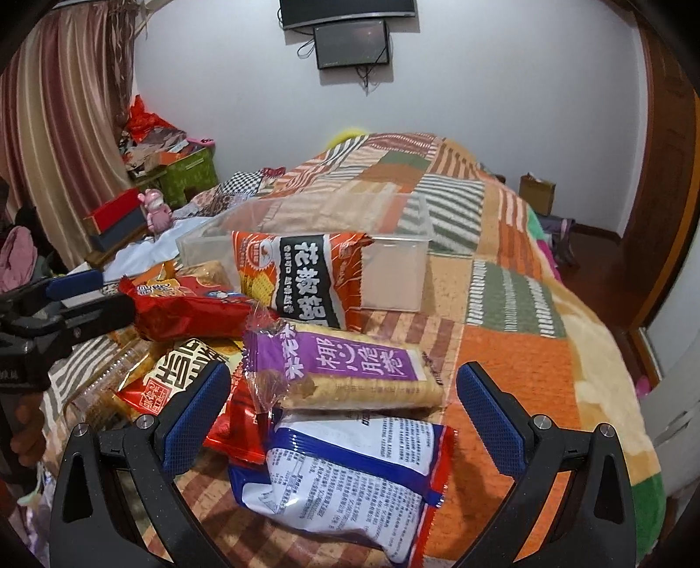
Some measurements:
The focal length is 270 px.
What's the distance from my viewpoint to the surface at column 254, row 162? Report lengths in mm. roughly 1624 mm
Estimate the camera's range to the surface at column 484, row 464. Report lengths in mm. roughly 117 mm
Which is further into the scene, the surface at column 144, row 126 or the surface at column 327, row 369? the surface at column 144, row 126
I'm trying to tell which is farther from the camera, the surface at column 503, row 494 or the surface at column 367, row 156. the surface at column 367, row 156
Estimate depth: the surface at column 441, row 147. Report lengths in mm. roughly 630 mm
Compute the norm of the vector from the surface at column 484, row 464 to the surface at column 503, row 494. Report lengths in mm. roughly 25 mm
